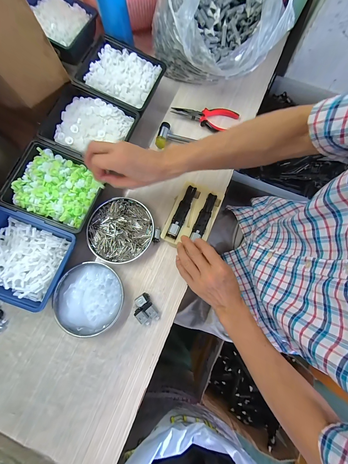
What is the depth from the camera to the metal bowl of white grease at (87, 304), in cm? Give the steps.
Edges: (87, 261), (87, 337)
Real size across the line of sight: about 14.6 cm
Size in the image = 337 - 261 = 76 px
Focal length: about 190 px
Distance from the camera = focal length * real size / size in the image = 190 * 14.6 / 76 = 36.5 cm
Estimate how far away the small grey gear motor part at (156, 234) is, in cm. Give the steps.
Edges: (158, 228), (155, 242)
Real size across the line of sight: about 3.1 cm
Size in the image = sqrt((158 - 155)^2 + (242 - 228)^2) = 14 px
Distance from the camera = focal length * real size / size in the image = 190 * 3.1 / 14 = 42.1 cm
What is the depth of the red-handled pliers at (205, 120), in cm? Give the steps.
Edges: (173, 113), (239, 114)
Real size across the line of sight: about 16.0 cm
Size in the image = sqrt((239 - 173)^2 + (114 - 113)^2) = 66 px
Distance from the camera = focal length * real size / size in the image = 190 * 16.0 / 66 = 46.1 cm
